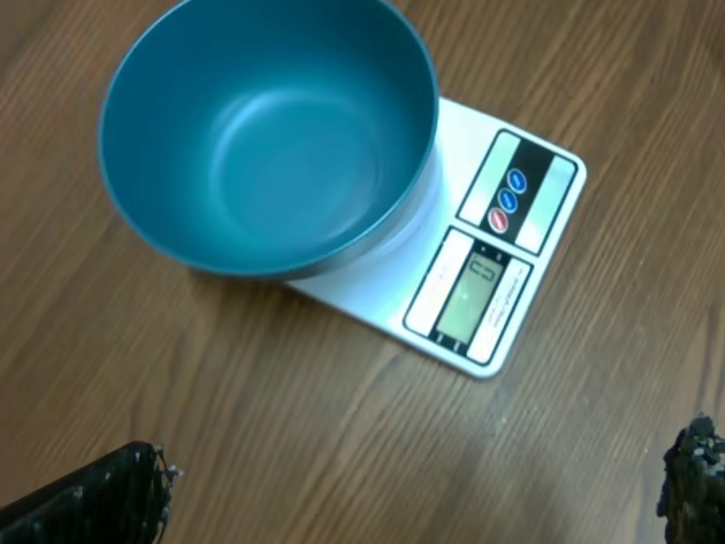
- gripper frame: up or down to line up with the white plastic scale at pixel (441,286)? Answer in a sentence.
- To aim directly at the white plastic scale at pixel (441,286), the end effector must shift, in its own frame, down.
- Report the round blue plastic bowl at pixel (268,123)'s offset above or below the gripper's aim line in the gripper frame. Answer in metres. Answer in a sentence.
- Move 0.022 m up.
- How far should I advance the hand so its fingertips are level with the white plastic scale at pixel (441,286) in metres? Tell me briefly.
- Around 0.205 m forward.
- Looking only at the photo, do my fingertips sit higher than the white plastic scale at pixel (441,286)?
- No.
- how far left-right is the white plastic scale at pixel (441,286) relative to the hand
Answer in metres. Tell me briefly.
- Close to 0.013 m right.
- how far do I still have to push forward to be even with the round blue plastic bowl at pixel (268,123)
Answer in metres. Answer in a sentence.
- The round blue plastic bowl at pixel (268,123) is 0.260 m ahead.
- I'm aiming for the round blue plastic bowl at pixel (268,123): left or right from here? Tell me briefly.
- Left, that's it.
